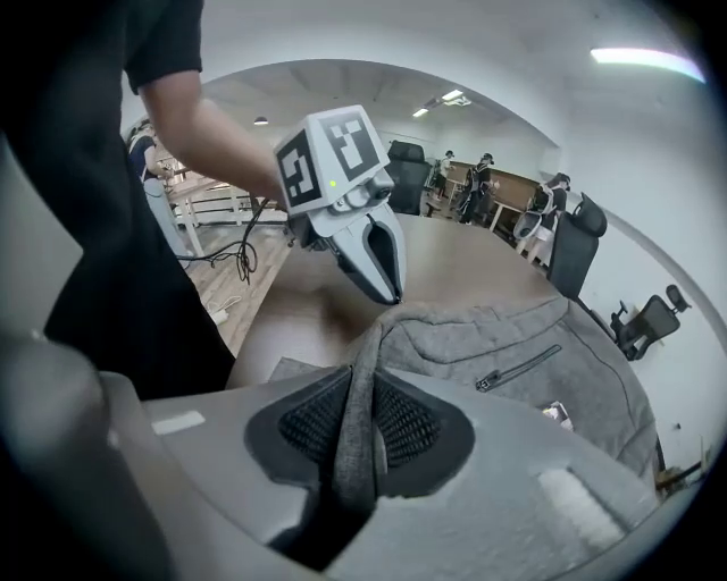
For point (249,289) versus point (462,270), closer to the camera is point (462,270).
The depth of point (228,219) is two hundred fifteen centimetres.
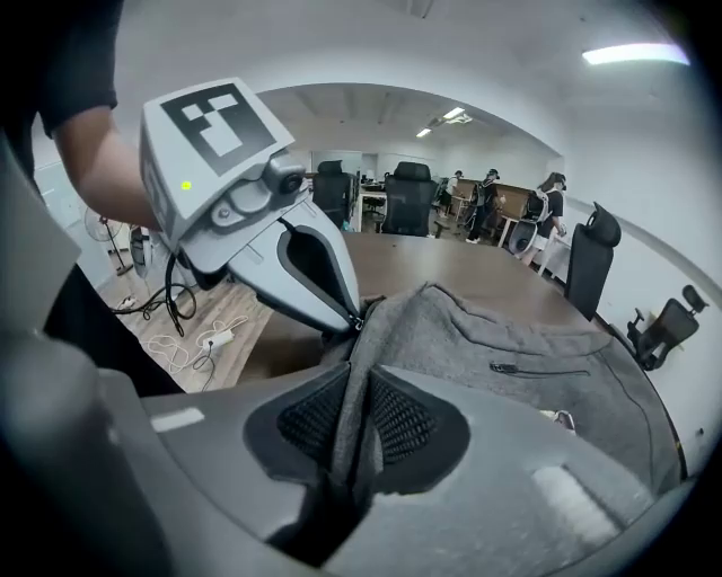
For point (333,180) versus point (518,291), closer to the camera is point (518,291).
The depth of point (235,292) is one hundred forty-two centimetres.
